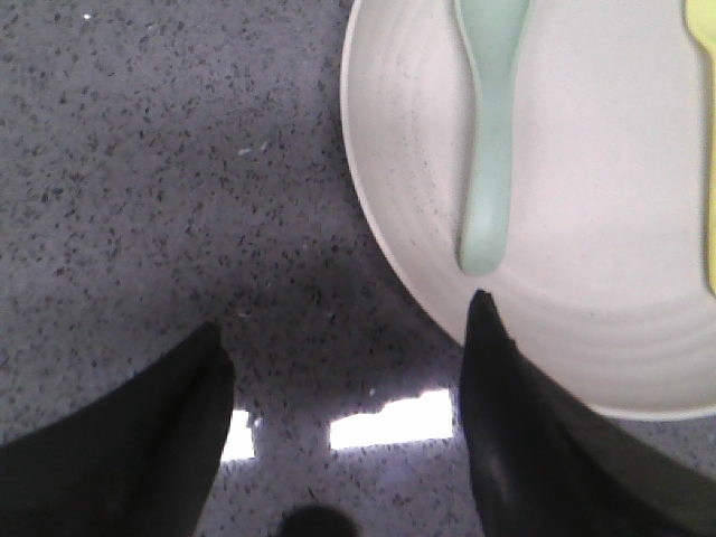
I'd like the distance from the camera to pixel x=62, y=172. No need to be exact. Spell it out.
Twenty-one centimetres.
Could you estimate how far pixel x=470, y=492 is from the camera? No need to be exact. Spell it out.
Twenty-one centimetres.
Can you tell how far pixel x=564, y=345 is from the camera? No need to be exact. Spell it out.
Twenty-two centimetres.
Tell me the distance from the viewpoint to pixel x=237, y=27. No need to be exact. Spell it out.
Twenty-three centimetres.
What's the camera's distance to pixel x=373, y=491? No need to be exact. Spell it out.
Twenty-one centimetres.
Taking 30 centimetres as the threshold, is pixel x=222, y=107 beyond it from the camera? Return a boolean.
False
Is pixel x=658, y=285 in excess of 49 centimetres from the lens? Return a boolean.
False
